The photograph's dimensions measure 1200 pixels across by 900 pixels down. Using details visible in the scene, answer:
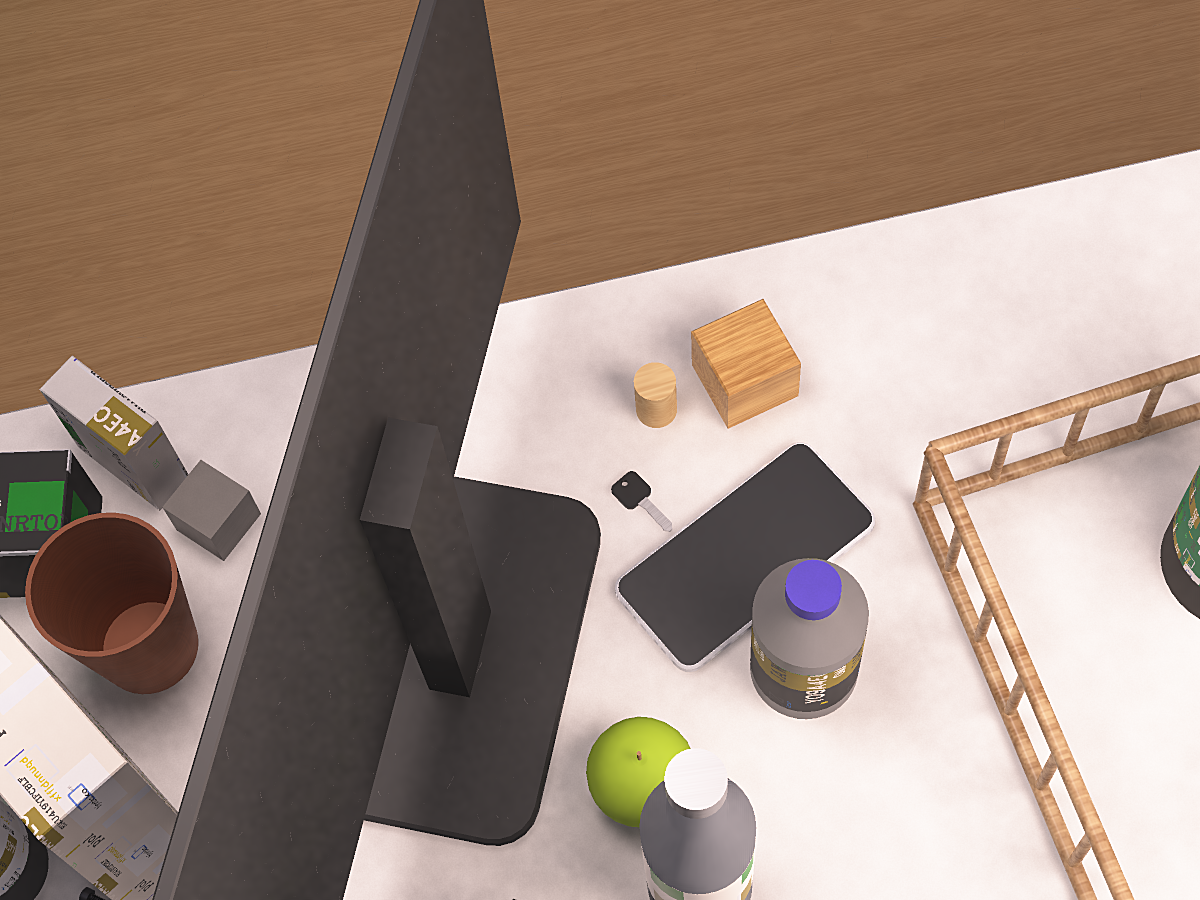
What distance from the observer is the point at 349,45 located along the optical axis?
100.44 inches

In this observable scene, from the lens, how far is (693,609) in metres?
1.286

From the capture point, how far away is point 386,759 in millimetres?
1257

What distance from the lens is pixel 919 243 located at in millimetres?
1388

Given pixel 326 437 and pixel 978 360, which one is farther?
pixel 978 360

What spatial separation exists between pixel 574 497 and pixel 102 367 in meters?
1.200

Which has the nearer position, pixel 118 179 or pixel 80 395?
pixel 80 395

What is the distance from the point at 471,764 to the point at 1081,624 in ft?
1.221

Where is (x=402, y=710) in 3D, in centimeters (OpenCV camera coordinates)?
(-11.7, 15.4, 126.8)

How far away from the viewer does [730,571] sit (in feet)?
4.249

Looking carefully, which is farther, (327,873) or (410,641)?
(410,641)

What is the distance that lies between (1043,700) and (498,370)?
1.346ft

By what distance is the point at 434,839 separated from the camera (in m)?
1.246

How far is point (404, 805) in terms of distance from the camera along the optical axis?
124.5cm

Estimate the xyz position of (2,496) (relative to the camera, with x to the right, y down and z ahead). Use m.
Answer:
(-0.353, 0.027, 1.265)

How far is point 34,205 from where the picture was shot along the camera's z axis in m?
2.483

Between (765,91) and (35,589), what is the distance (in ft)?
4.826
